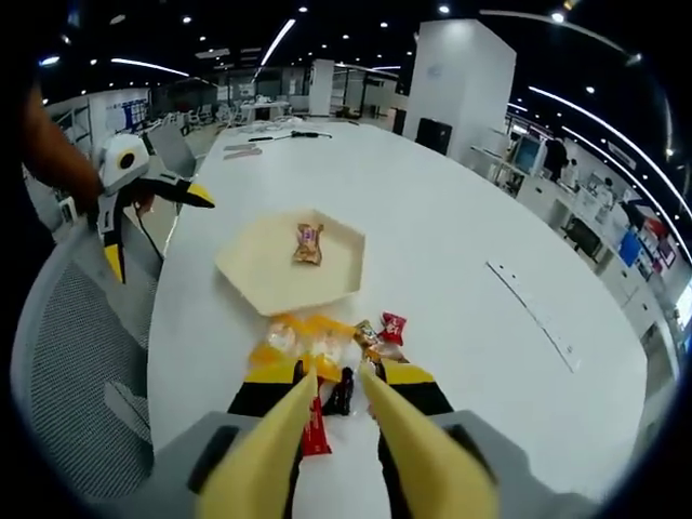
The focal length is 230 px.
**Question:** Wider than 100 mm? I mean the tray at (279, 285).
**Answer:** Yes

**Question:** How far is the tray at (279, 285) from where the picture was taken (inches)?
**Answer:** Around 11.6 in

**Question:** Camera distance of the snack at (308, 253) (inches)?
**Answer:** Around 12.9 in

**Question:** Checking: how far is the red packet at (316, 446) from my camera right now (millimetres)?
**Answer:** Around 150 mm

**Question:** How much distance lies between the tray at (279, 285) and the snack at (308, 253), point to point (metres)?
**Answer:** Around 0.065 m

